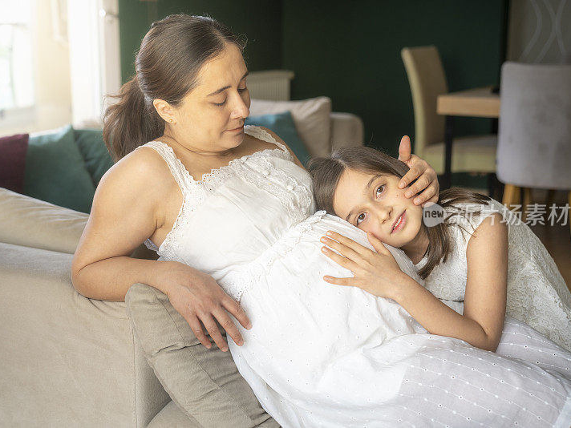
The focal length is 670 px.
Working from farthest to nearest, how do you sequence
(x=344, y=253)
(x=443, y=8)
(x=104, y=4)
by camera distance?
(x=443, y=8)
(x=104, y=4)
(x=344, y=253)

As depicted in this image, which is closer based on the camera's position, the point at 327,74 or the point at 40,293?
the point at 40,293

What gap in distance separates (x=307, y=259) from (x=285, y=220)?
12 cm

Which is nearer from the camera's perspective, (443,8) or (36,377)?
(36,377)

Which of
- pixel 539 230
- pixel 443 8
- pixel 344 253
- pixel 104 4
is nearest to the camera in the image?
pixel 344 253

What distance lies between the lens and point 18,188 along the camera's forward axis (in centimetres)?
219

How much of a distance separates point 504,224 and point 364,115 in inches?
164

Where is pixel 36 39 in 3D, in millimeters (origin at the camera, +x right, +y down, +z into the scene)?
(-1237, -867, 3322)

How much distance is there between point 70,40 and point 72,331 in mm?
2356

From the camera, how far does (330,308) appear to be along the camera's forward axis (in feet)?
4.09

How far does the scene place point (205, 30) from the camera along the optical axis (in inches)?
55.0

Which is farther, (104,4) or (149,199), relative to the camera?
(104,4)

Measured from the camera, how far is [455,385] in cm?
115

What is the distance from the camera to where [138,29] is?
370cm

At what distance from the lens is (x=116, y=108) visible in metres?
1.60

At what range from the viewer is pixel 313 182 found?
1536 millimetres

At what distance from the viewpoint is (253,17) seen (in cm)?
505

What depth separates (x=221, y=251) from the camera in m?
1.33

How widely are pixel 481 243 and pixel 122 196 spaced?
0.72 metres

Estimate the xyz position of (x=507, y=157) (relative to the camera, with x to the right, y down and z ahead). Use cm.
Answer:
(112, -29, 341)

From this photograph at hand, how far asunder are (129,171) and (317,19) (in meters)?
4.42

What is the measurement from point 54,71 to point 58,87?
8 cm

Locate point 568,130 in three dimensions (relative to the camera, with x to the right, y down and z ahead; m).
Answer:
(1.35, -0.40, 3.20)
